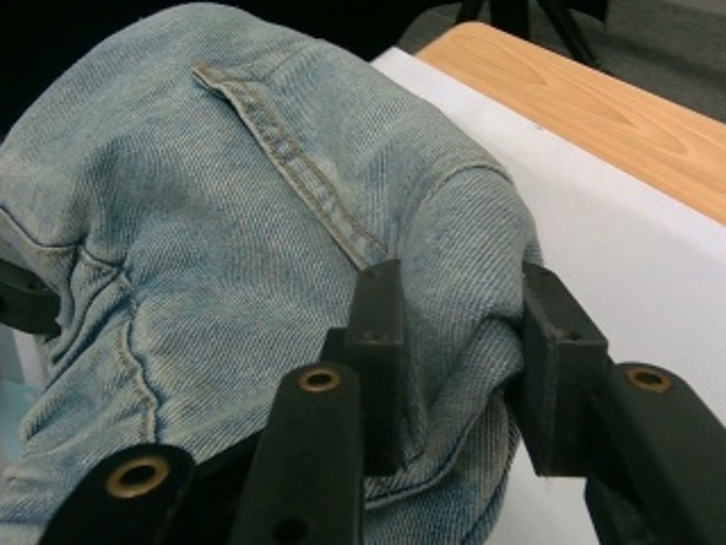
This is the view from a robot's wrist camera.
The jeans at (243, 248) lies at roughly 4.8 inches from the camera.
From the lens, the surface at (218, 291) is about 4.7 inches away.
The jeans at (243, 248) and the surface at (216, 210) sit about 0.5 inches from each other.
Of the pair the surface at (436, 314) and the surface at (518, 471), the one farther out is the surface at (518, 471).
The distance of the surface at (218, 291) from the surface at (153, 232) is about 1.1 inches.
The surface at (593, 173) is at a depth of 13.5 inches.
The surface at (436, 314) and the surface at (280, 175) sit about 2.8 inches from each other.
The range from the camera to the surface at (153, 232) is 5.2 inches.
